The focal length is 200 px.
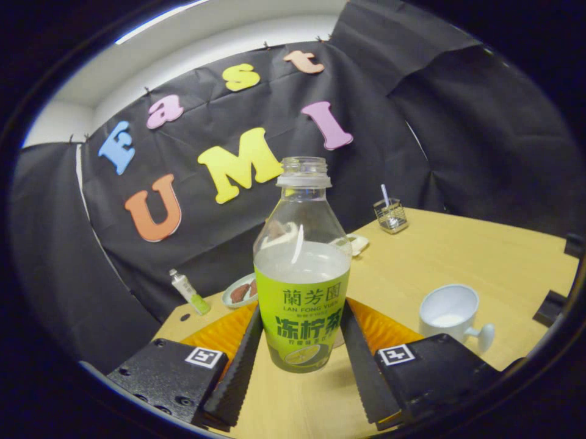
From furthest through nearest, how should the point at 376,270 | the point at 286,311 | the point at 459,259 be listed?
the point at 376,270 > the point at 459,259 > the point at 286,311

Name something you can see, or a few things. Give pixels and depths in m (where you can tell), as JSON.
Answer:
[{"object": "orange ribbed coaster", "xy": [220, 334], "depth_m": 0.089}, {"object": "wire basket", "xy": [390, 214]}, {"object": "small green tube", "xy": [188, 291], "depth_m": 0.546}, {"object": "plate", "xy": [227, 300], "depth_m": 0.593}, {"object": "wooden table", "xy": [455, 255], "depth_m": 0.309}, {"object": "clear uncapped bottle", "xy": [302, 268]}]

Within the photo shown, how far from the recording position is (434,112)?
594 millimetres

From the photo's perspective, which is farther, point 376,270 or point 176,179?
point 176,179

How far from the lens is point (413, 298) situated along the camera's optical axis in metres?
0.28

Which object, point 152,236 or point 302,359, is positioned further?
point 152,236

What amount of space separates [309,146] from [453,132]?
2.288 feet

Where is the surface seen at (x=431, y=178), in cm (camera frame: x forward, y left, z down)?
(85.2, -74.6, -26.4)

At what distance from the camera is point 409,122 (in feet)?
2.60

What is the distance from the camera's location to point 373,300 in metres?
0.34

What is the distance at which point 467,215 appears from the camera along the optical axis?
712mm

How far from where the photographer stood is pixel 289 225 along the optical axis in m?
0.11

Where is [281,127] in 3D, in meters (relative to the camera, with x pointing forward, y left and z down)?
(0.817, 0.057, -0.487)

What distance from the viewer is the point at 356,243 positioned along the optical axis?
2.029 feet

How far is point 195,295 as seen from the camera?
1.833ft

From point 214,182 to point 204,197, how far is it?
91mm

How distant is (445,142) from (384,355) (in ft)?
3.39

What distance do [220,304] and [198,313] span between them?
10.0 centimetres
